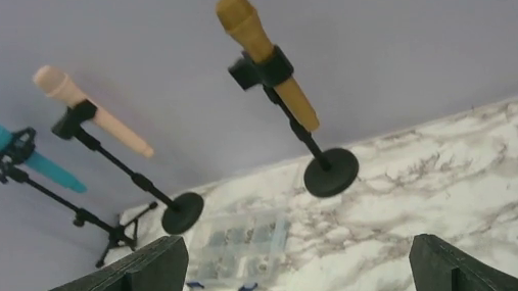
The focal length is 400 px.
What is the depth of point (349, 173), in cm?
72.9
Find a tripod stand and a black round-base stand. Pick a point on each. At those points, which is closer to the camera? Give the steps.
Tripod stand: pixel (19, 148), depth: about 74.3 cm
Black round-base stand: pixel (179, 219), depth: about 87.9 cm
Depths: 74.3 < 87.9
Answer: tripod stand
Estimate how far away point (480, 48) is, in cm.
61.3
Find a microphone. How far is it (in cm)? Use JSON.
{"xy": [56, 84], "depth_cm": 65.6}
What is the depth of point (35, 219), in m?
0.870
